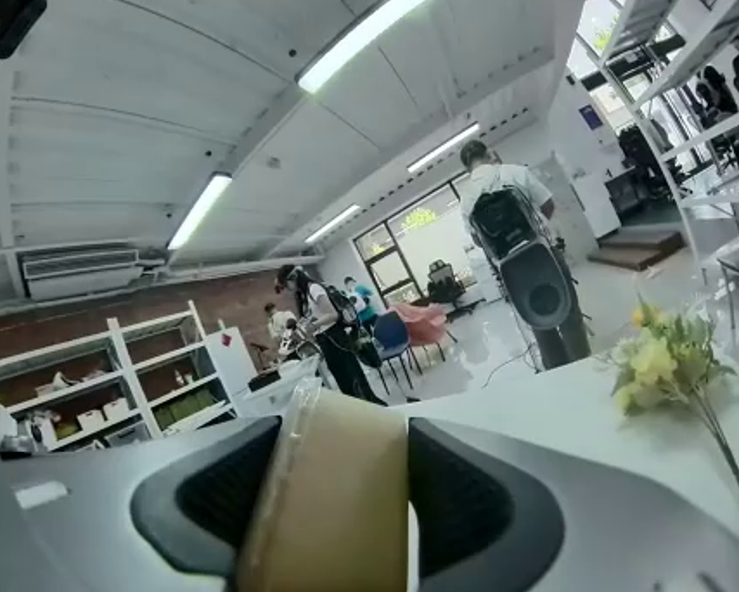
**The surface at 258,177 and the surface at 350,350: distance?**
2.32 m

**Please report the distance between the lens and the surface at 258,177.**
2.83 m

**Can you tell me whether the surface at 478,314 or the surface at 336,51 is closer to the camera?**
The surface at 336,51

